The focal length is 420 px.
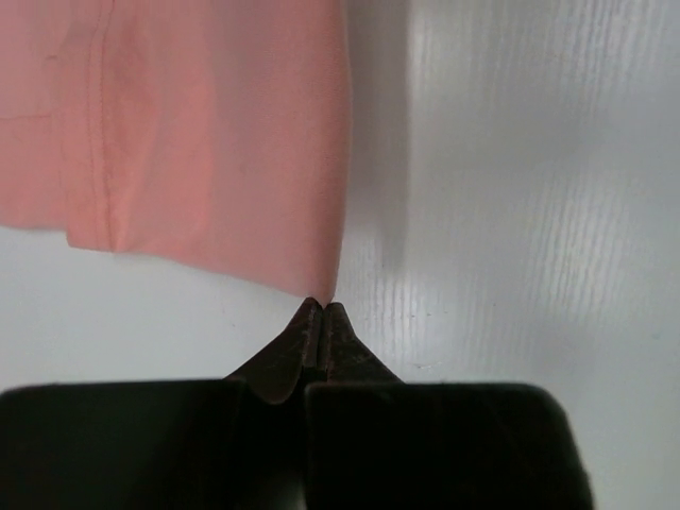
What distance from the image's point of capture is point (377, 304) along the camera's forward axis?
0.771 feet

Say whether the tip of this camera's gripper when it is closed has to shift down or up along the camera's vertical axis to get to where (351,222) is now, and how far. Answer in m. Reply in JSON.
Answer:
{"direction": "up", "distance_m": 0.037}

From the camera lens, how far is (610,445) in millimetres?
219

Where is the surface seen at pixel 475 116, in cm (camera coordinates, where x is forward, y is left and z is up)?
(20.0, -6.4, 7.0)

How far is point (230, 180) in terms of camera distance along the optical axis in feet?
0.737

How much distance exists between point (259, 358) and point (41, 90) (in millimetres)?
258

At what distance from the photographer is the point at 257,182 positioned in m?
0.217

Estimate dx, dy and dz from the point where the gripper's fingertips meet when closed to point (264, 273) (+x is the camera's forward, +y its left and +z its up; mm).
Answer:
(83, 38, 9)

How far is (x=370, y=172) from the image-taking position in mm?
219

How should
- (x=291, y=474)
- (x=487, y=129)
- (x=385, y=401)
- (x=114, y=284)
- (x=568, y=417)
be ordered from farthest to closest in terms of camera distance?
(x=114, y=284) > (x=568, y=417) > (x=487, y=129) > (x=291, y=474) > (x=385, y=401)

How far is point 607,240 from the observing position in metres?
0.198

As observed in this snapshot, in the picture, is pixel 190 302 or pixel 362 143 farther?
pixel 190 302

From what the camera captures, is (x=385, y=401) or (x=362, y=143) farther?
(x=362, y=143)

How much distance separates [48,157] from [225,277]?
0.447 ft

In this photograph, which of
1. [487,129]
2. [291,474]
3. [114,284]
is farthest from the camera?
[114,284]

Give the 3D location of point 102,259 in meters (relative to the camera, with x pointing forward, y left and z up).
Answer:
(0.278, 0.162, 0.001)

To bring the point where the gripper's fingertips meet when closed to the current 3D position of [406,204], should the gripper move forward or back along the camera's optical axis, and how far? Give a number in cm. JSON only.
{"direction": "forward", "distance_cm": 6.9}

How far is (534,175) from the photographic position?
199 mm

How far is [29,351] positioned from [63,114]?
186 millimetres

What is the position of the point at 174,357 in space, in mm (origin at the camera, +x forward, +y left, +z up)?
(281, 114, -65)

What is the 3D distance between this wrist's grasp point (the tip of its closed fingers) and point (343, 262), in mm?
87

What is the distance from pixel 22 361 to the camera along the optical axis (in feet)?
1.048

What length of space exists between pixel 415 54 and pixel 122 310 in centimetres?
24.4

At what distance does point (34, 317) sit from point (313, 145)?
26.0 centimetres

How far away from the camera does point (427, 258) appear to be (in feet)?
0.728

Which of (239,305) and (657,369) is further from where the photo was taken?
(239,305)

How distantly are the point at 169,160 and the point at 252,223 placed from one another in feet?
0.205
